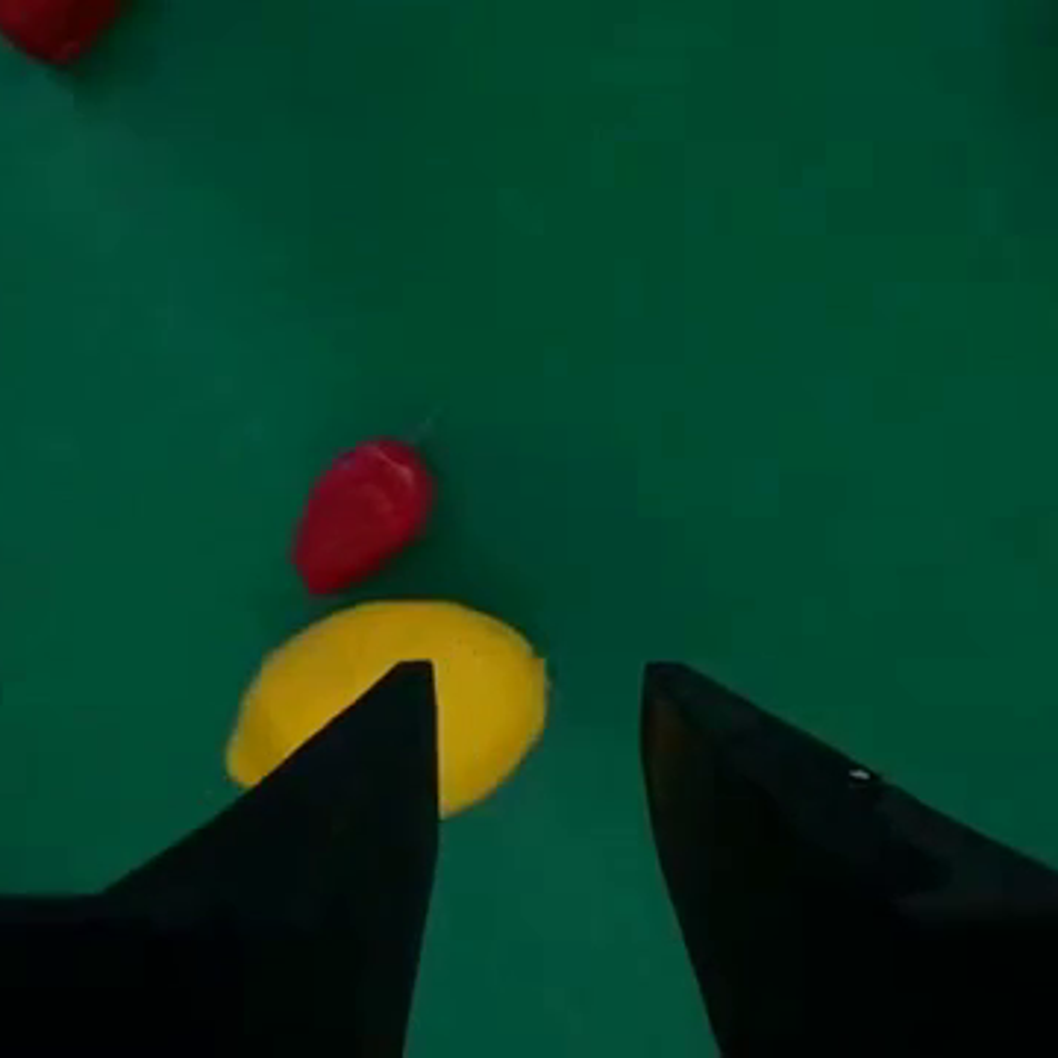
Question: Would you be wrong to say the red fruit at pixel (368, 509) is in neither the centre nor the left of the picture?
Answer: yes

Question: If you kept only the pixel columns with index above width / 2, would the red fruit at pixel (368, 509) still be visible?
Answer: no

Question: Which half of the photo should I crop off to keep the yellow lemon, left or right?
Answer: right

